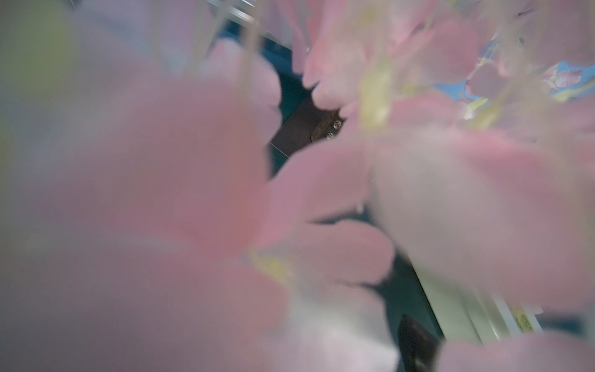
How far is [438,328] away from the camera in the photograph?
309 mm

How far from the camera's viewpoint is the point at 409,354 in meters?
0.086

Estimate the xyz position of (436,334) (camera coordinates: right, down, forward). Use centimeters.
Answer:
(21.1, 18.3, 30.6)

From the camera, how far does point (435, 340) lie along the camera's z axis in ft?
0.250

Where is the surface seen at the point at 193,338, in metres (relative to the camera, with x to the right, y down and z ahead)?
(-0.039, 0.049, 0.080)

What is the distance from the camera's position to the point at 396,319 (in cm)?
29.3

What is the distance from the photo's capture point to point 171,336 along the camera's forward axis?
7.7 cm

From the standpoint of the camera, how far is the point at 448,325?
0.287 metres

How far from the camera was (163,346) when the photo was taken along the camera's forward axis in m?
0.074

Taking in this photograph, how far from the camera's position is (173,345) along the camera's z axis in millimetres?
75

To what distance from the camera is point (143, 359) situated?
0.228 ft
